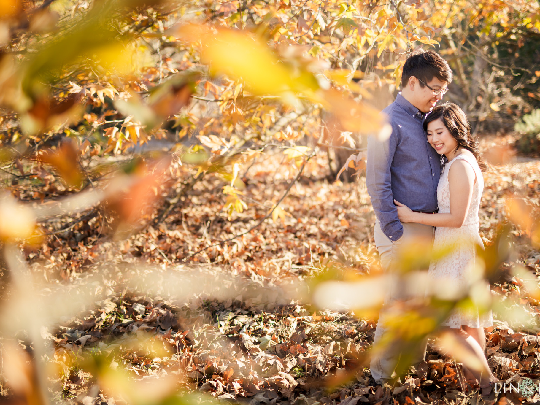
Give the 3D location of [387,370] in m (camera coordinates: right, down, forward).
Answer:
(0.77, 1.10, 2.37)

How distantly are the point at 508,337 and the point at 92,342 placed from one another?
337 cm

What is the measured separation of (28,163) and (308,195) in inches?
221

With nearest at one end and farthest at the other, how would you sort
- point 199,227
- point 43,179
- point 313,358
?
point 313,358
point 43,179
point 199,227

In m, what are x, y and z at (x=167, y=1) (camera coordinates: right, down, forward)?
(-0.15, -0.29, 0.52)

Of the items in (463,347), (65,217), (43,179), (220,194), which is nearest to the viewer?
(463,347)

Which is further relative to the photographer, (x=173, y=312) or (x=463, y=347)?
(x=173, y=312)

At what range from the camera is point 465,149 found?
2230 millimetres

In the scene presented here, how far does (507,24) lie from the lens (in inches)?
234

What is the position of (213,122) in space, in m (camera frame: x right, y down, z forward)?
(-0.78, -1.11, 5.09)

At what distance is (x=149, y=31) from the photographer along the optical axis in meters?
3.45

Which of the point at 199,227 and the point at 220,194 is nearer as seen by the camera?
the point at 199,227

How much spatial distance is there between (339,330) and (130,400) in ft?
9.20

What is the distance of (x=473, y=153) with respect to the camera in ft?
7.59

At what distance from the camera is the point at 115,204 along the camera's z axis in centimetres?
103

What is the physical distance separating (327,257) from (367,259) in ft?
2.43

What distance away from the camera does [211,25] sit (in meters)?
0.75

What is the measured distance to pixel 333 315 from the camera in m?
3.37

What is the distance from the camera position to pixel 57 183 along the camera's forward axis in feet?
15.1

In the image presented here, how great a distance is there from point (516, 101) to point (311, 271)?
1075cm

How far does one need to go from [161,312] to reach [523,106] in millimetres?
13472

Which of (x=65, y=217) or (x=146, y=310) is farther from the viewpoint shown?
(x=65, y=217)

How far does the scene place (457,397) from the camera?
7.18 ft
